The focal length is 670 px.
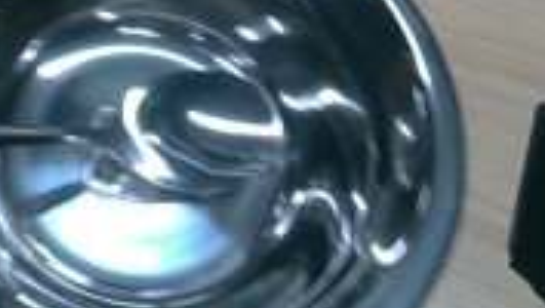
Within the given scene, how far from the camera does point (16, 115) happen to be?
0.170 m

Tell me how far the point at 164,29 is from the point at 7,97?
51 mm

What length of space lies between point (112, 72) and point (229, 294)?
6.9 cm

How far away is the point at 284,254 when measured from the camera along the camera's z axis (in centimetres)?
17.4

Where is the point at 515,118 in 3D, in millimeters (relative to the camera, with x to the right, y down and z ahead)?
(76, -12, 237)

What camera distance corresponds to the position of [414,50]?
16.9cm

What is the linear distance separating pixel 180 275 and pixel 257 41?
0.069 metres

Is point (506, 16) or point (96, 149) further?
point (506, 16)

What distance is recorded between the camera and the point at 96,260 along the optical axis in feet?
0.556

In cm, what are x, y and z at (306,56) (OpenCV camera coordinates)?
(0.9, -2.7, 18.9)

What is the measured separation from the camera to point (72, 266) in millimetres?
167

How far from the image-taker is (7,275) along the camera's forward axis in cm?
14.2

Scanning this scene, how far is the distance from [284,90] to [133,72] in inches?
1.69

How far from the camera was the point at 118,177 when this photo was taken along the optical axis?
0.177m

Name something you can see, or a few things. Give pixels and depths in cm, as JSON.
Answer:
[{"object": "steel bowl", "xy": [143, 251], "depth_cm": 17.4}]

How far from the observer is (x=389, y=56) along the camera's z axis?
0.174 m

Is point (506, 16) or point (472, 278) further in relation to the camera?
point (506, 16)
